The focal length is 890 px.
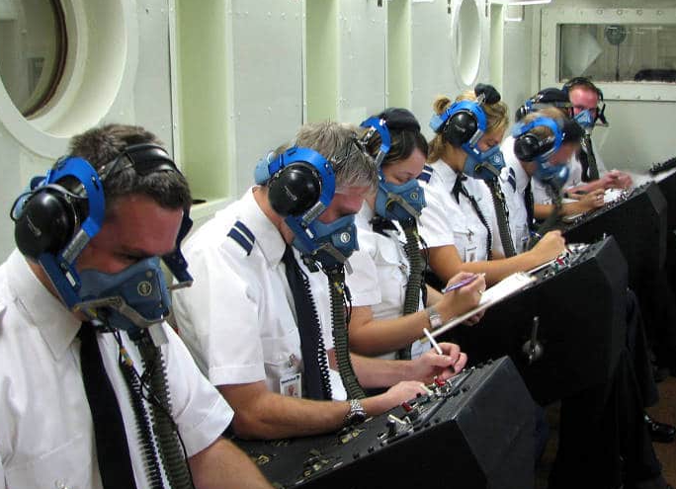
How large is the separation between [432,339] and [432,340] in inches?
0.7

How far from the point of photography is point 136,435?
1787 mm

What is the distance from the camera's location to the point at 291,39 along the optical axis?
3.81 metres

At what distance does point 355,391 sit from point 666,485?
2.01 metres

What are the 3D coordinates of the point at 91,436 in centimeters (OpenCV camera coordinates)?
(-45, 35, 167)

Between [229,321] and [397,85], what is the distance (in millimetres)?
3116

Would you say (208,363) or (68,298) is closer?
(68,298)

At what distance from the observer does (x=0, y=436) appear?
154cm

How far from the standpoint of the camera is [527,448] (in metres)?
2.12

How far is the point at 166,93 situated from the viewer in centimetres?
306

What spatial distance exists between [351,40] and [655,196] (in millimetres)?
1835

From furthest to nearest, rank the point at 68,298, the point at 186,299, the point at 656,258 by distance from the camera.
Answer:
1. the point at 656,258
2. the point at 186,299
3. the point at 68,298

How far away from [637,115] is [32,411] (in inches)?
254

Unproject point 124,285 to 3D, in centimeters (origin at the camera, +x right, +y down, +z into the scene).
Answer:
(-38, 7, 160)

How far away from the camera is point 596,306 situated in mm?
3043

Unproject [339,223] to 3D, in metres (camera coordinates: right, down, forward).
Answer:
(0.00, -0.06, 2.38)

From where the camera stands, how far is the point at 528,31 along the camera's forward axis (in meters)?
7.35

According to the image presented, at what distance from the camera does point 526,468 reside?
2.10 metres

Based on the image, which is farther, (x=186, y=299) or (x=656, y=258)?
(x=656, y=258)

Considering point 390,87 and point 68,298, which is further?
point 390,87

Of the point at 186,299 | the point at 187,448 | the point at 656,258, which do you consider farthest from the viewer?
the point at 656,258

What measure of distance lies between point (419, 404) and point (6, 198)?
4.06 feet

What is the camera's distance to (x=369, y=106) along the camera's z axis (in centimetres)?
463
